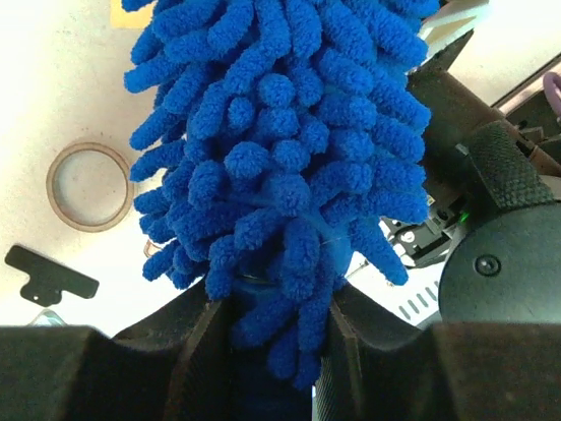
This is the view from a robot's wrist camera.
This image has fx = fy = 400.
Input: Figure out whether the point at x=397, y=380 or the point at x=421, y=126 is nearer the camera.
Output: The point at x=397, y=380
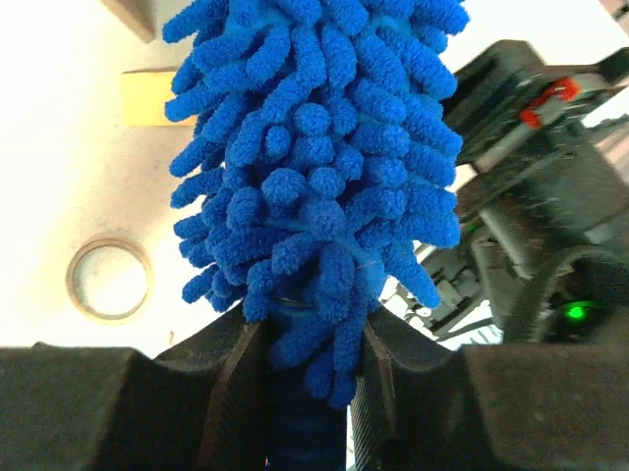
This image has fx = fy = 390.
Input: Figure out whether the point at x=564, y=254 or the point at x=58, y=191 is nearer the camera.
Output: The point at x=564, y=254
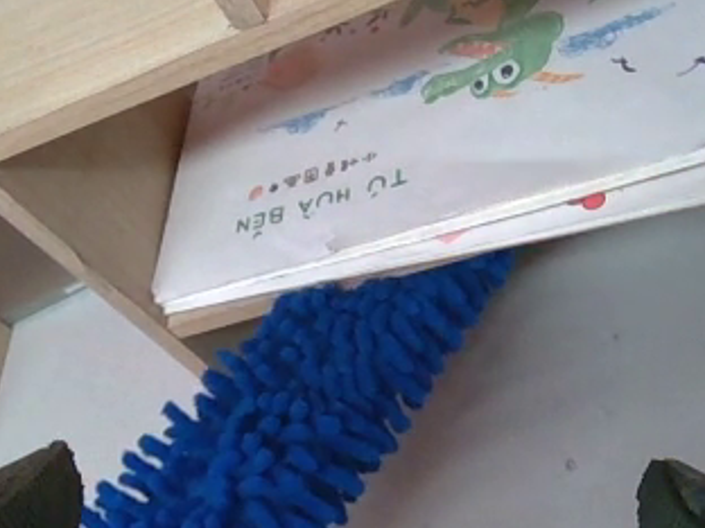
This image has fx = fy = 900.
Input: Figure out whether the spiral-bound picture book at x=484, y=113 or the point at x=251, y=3 is nearer the camera.
Output: The point at x=251, y=3
